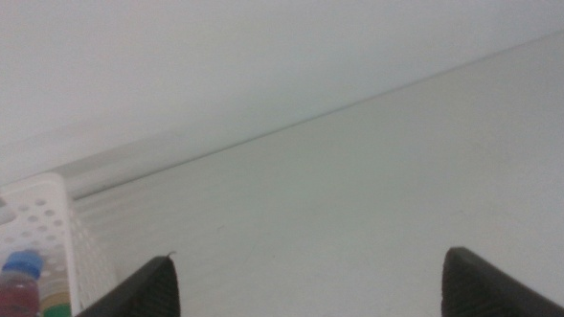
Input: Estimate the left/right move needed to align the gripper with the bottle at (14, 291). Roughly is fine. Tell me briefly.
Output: Maybe 256 millimetres left.
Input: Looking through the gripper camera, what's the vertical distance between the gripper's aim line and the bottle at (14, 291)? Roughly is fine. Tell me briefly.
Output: Looks like 167 millimetres down.
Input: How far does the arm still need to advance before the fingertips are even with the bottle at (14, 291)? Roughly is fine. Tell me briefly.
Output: About 225 millimetres, forward only.
